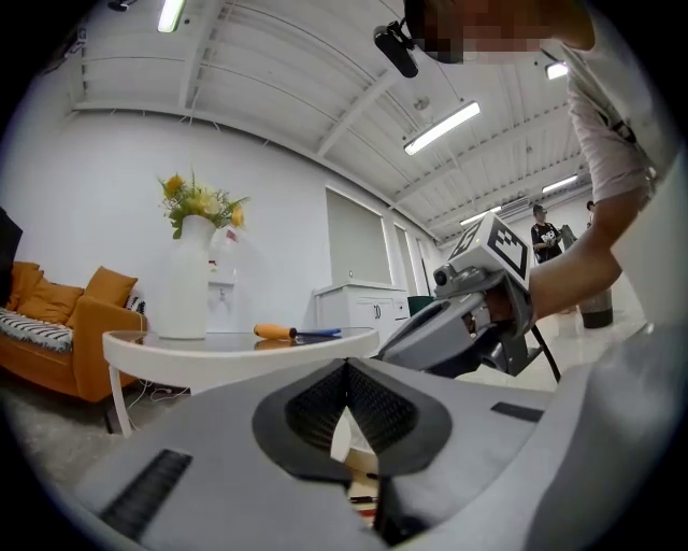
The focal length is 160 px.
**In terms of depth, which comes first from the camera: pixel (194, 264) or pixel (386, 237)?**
pixel (194, 264)

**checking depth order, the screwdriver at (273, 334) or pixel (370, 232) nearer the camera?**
the screwdriver at (273, 334)

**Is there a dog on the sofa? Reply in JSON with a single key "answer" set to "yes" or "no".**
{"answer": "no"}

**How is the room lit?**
The room is brightly lit by long white light fixtures on the ceiling.

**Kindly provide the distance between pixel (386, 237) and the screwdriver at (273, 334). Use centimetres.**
323 centimetres

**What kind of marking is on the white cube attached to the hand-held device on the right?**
The cube has a black-and-white square marker pattern printed on it.

